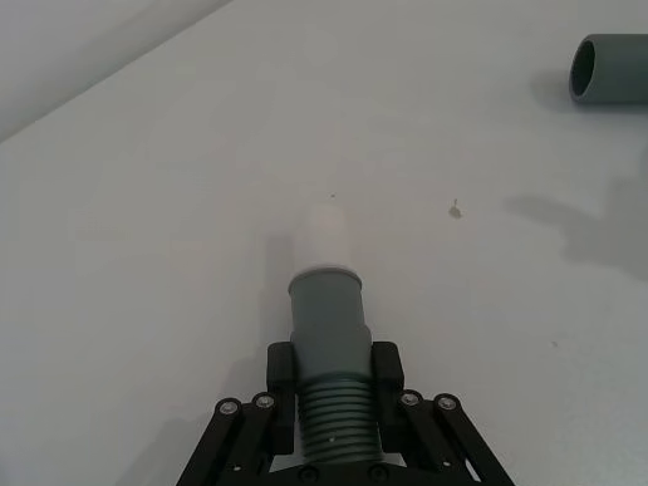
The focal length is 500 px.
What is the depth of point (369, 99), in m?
0.23
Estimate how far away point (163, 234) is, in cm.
19.4
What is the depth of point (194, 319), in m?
0.18
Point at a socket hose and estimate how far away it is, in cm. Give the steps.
Location: (619, 68)
Edge pixels: (643, 34), (644, 102)
Size in the image = sqrt((644 - 643)**2 + (102 - 34)**2) = 68 px
Physical size ~ 3.1 cm
Depth = focal length * physical size / size in the image = 500 * 3.1 / 68 = 22.8 cm
